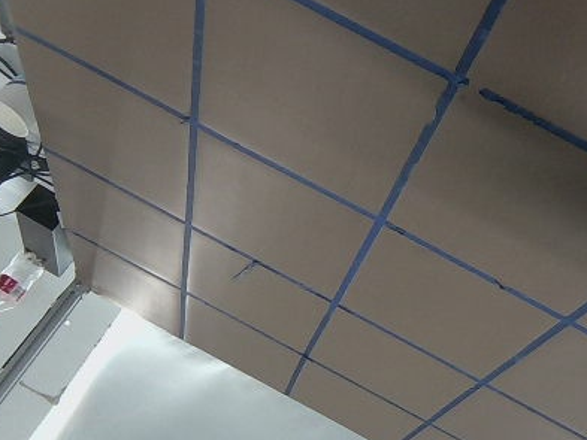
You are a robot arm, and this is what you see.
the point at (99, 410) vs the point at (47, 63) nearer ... the point at (47, 63)
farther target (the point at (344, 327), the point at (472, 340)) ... the point at (344, 327)
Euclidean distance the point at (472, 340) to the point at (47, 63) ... 25 inches
